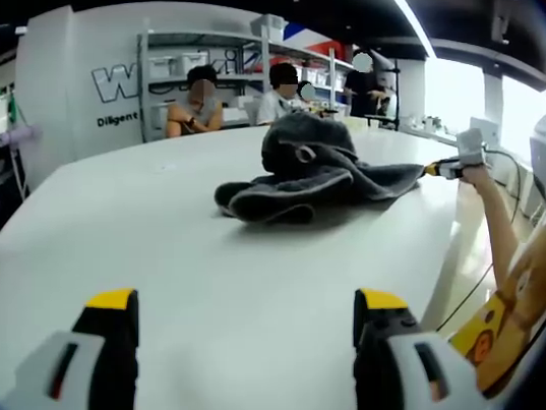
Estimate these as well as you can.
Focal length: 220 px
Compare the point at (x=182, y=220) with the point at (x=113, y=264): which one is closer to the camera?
The point at (x=113, y=264)

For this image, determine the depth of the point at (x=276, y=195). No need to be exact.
0.25m

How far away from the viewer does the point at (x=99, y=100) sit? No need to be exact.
1.97m

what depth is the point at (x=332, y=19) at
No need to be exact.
3.50m

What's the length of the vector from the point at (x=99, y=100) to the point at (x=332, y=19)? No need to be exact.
5.11m

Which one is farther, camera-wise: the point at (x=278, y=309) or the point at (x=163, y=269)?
The point at (x=163, y=269)

